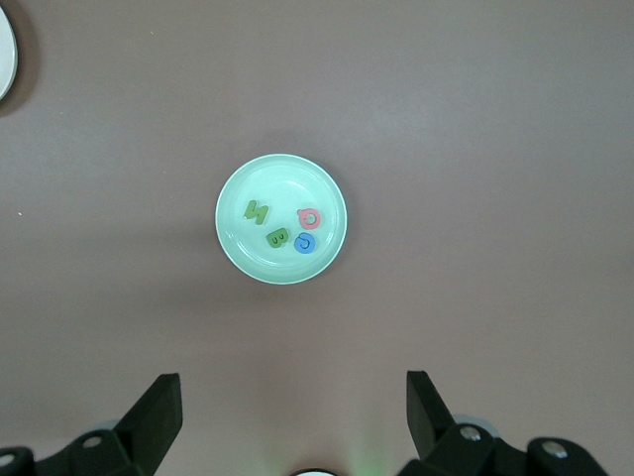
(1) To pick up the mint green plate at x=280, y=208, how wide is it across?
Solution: 19.6cm
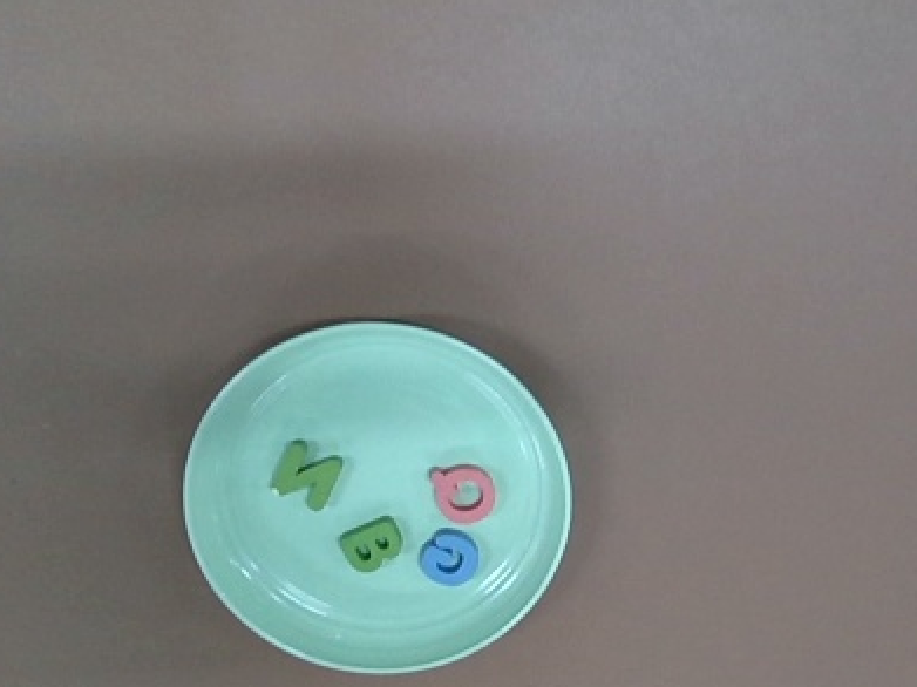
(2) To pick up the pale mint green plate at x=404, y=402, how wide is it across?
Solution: 19.7cm
